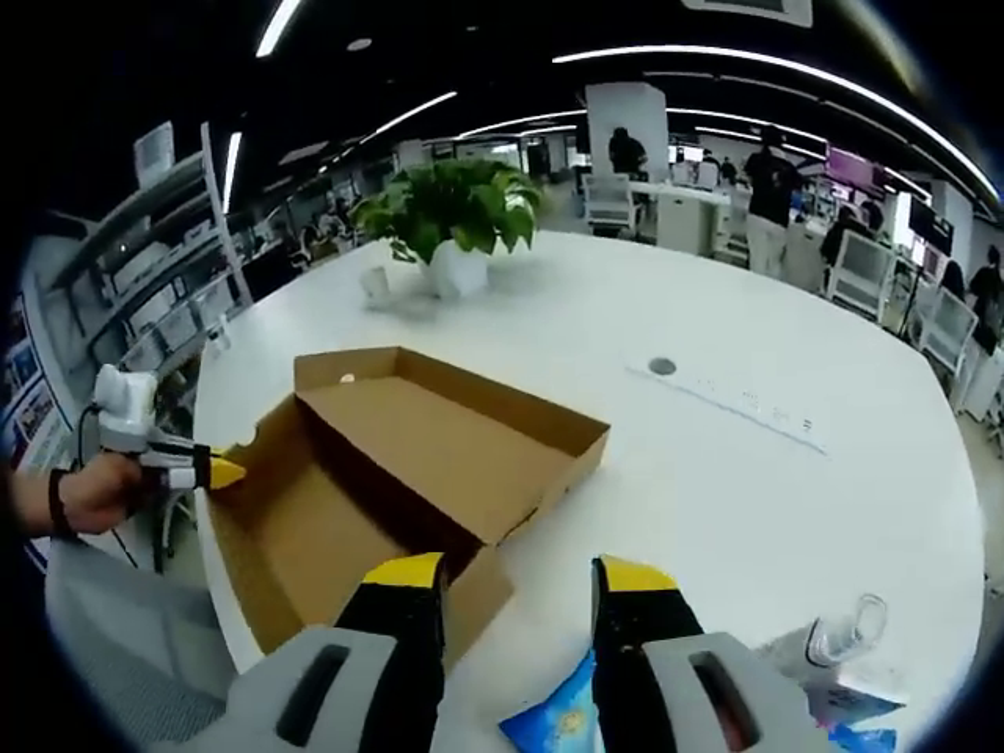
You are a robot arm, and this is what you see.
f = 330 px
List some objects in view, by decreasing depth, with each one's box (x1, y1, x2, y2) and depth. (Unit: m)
- black monitor: [574, 119, 591, 154], 4.174 m
- white office chair: [671, 162, 693, 185], 3.546 m
- white office chair: [697, 162, 720, 190], 3.427 m
- white office chair: [582, 174, 640, 234], 2.655 m
- white cup: [359, 267, 391, 307], 0.663 m
- green potted plant: [353, 160, 541, 298], 0.513 m
- open cardboard box: [210, 347, 610, 667], 0.231 m

